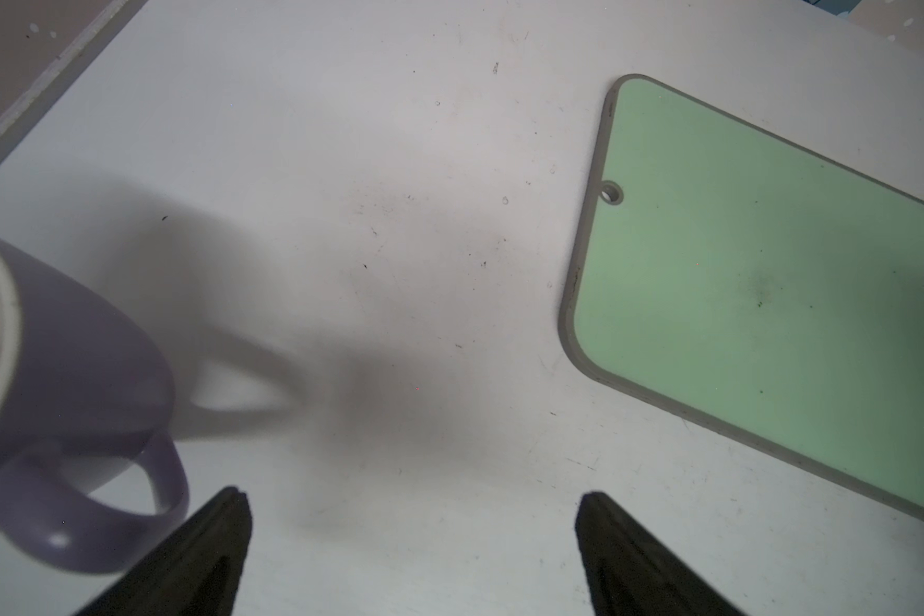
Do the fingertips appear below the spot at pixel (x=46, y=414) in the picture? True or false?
True.
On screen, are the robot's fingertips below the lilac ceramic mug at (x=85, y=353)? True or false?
True.
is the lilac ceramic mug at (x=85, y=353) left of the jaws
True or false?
true
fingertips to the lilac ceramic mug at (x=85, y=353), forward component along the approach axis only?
Roughly 2.4 centimeters ahead of the tips.
